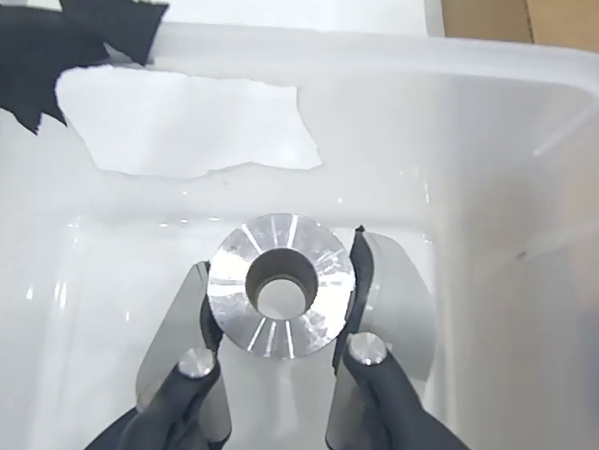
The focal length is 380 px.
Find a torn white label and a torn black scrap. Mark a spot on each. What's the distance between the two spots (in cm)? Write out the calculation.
Torn white label: at (195, 126), depth ≈ 10.9 cm
Torn black scrap: at (11, 46), depth ≈ 8.5 cm
Gap in the image plane ≈ 3.8 cm
Depth gap = 10.9 - 8.5 = 2.4 cm
Straight-line distance = sqrt(gap in the image plane^2 + depth gap^2) = sqrt(3.8^2 + 2.4^2) = 4.5 cm
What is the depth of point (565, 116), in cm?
9.0
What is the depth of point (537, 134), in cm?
9.9
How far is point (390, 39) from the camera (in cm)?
8.5
